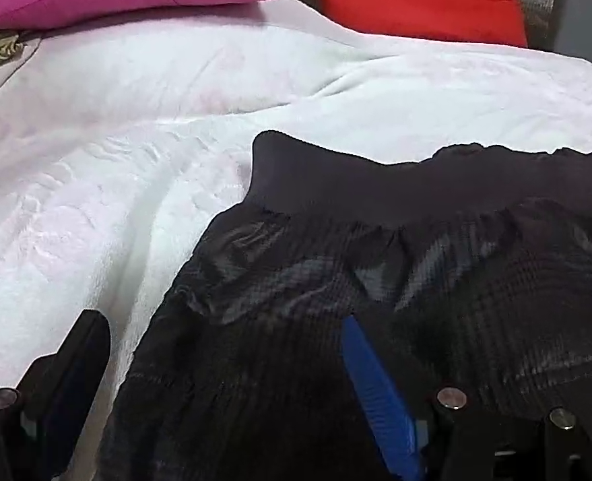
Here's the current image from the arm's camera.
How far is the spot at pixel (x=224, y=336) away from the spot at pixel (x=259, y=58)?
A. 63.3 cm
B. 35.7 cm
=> B.
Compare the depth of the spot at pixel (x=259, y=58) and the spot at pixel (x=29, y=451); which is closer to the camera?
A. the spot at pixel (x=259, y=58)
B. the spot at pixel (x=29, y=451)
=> B.
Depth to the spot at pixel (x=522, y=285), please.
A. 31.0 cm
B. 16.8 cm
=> B.
